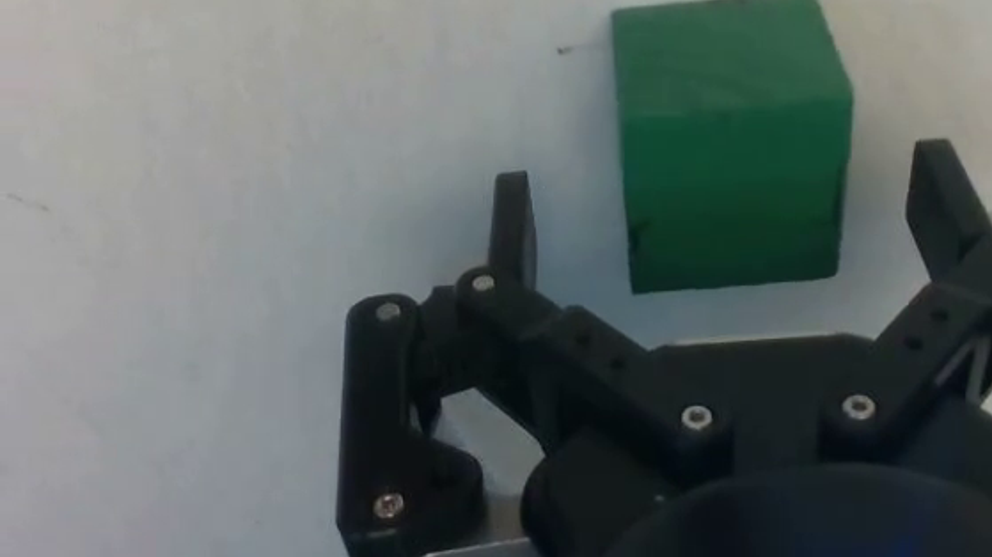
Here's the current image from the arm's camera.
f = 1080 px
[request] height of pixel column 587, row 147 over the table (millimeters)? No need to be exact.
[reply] 0mm.
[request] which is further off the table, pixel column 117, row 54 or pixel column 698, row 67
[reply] Pixel column 698, row 67.
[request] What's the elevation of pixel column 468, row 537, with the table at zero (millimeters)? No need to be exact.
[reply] 152mm.
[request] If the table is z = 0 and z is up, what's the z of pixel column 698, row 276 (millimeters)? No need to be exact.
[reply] 49mm.
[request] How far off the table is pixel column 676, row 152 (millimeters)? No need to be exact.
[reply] 48mm.
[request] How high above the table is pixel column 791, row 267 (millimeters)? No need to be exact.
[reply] 49mm.
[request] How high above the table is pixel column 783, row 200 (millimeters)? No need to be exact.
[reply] 49mm.
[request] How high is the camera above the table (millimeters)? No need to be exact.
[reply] 245mm.
